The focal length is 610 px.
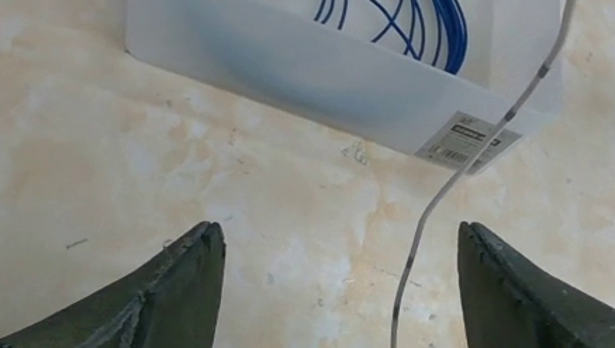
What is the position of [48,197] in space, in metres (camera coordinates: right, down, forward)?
(-0.092, 0.008, 0.221)

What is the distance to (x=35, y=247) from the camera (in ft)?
0.700

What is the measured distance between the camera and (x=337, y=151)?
0.867ft

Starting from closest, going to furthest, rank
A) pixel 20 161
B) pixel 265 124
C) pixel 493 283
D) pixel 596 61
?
1. pixel 493 283
2. pixel 20 161
3. pixel 265 124
4. pixel 596 61

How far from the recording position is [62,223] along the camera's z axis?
219 millimetres

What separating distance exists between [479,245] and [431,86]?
4.55 inches

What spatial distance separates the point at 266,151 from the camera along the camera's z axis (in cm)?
25.4

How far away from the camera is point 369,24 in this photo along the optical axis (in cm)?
29.4

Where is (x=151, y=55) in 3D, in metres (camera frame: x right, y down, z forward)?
(-0.063, -0.048, 0.250)

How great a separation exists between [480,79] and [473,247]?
7.58 inches

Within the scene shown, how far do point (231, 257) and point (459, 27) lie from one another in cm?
16.5

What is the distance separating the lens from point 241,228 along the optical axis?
23.7 cm

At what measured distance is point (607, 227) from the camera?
29.1 centimetres

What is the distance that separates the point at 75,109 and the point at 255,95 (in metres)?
0.071

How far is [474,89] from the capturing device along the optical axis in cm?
22.5

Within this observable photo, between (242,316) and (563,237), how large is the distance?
15.6 centimetres

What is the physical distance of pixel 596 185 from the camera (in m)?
0.300

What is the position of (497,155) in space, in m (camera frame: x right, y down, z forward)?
(0.082, -0.008, 0.259)

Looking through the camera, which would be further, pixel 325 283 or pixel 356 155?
pixel 356 155

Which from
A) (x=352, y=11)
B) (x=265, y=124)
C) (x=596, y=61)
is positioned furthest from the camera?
(x=596, y=61)

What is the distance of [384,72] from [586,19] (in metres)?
0.194

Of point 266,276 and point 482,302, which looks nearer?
point 482,302

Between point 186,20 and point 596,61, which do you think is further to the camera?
point 596,61
